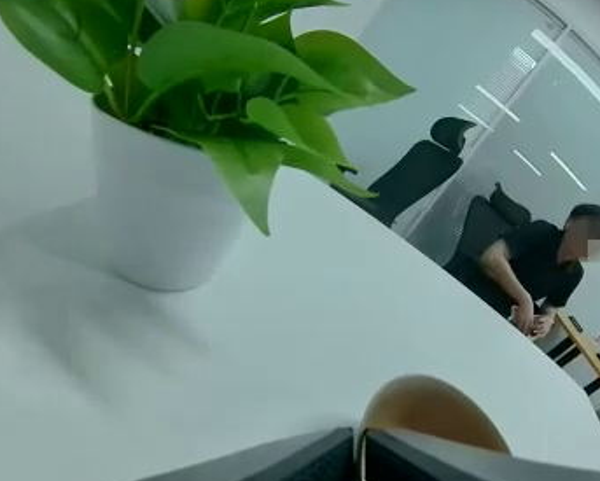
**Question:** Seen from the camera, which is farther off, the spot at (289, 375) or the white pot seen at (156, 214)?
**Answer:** spot at (289, 375)

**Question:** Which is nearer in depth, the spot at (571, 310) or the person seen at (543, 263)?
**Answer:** person seen at (543, 263)

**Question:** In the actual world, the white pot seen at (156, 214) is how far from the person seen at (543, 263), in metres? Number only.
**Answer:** 1.294

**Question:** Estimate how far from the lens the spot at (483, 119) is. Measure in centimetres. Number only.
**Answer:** 149.9

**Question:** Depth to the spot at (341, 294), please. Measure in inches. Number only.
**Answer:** 9.4

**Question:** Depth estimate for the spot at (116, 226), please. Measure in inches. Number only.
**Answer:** 5.2

